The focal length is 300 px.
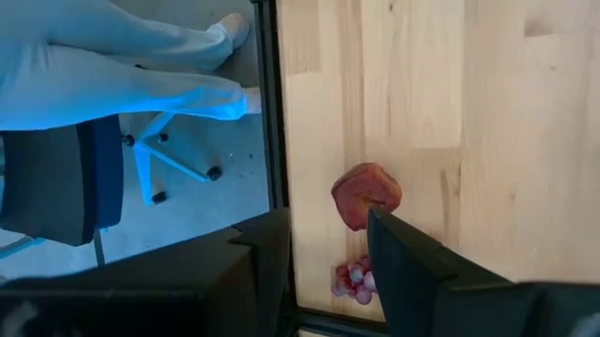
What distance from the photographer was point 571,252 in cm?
27.0

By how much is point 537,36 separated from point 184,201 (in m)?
1.40

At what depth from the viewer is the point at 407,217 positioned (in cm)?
32.5

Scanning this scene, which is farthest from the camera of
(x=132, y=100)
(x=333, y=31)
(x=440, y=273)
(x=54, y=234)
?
(x=54, y=234)

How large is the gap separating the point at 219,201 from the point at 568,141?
1240 millimetres

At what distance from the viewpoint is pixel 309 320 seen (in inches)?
15.27

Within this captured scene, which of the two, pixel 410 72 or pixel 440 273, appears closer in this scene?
pixel 440 273

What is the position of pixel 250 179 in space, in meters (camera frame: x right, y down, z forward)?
(-0.188, 0.051, 1.272)

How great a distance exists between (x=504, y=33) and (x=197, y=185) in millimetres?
1289

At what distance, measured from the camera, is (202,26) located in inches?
52.18

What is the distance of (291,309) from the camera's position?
0.40m

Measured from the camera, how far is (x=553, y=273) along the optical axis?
279 mm

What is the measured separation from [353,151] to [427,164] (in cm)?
7.7

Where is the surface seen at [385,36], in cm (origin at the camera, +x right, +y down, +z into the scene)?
(9.0, -13.1, 30.4)

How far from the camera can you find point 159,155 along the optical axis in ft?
4.11

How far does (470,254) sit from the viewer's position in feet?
1.00
